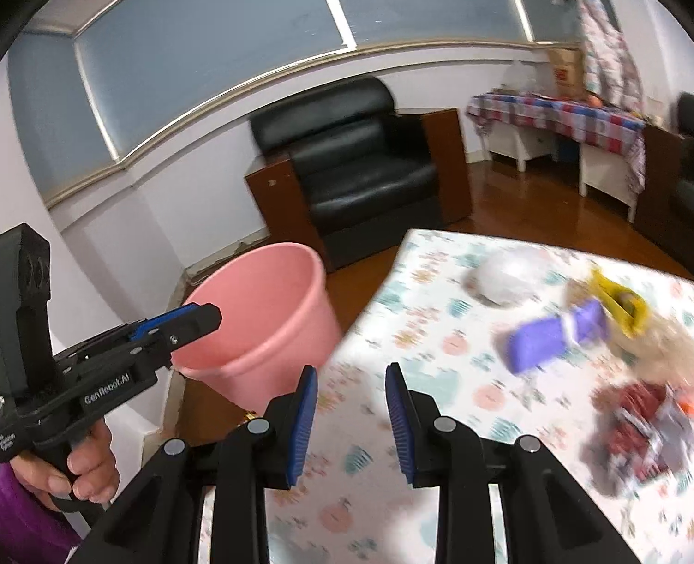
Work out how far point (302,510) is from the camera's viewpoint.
15cm.
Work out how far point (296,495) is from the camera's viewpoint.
16cm.
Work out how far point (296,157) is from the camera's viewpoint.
133cm.
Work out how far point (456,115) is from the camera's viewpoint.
95cm.
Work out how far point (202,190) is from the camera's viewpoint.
156cm.
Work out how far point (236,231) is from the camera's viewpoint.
178cm.
